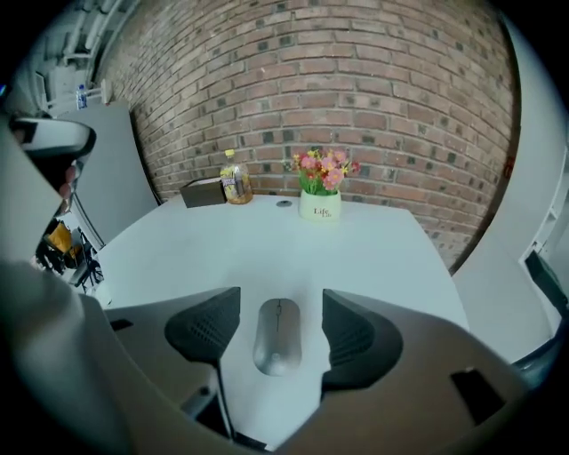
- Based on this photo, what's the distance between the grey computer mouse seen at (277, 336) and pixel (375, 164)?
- roughly 55.4 centimeters
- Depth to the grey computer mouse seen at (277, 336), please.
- roughly 14.3 centimeters
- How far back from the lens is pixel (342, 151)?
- roughly 41.2 centimeters
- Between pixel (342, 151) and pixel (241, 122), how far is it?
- roughly 39.9 centimeters
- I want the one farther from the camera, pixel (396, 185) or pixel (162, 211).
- pixel (162, 211)
